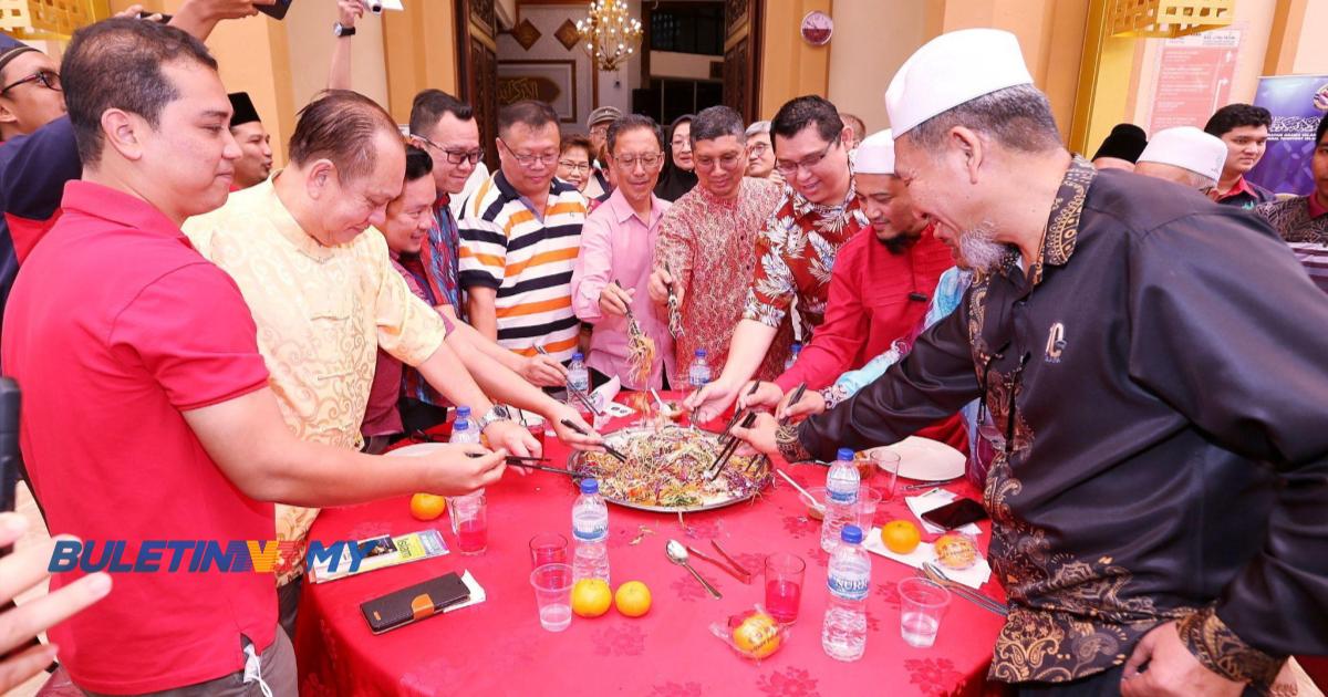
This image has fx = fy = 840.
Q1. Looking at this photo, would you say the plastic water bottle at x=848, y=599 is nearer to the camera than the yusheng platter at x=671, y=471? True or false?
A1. true

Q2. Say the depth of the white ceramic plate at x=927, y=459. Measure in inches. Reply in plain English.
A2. The white ceramic plate at x=927, y=459 appears at a camera distance of 72.8 inches.

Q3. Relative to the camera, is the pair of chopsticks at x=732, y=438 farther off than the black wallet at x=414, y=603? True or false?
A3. true

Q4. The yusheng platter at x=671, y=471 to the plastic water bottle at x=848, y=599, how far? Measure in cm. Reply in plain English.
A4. The vector from the yusheng platter at x=671, y=471 to the plastic water bottle at x=848, y=599 has a length of 56.1 centimetres.

